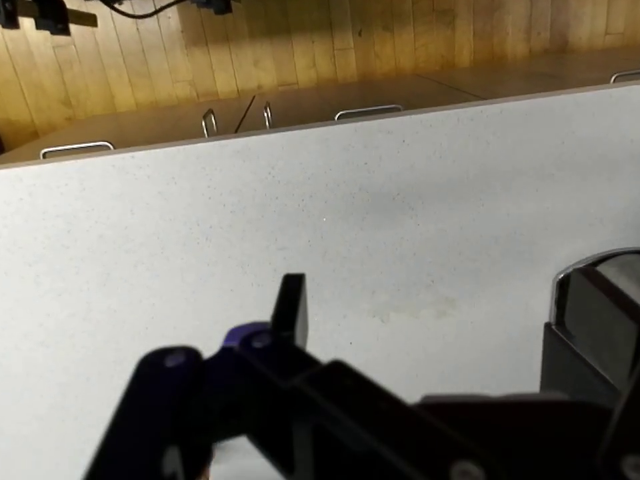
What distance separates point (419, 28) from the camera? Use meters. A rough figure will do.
1.4 meters
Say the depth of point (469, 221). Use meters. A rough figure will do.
0.7 meters
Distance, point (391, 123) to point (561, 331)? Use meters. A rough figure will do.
0.4 meters
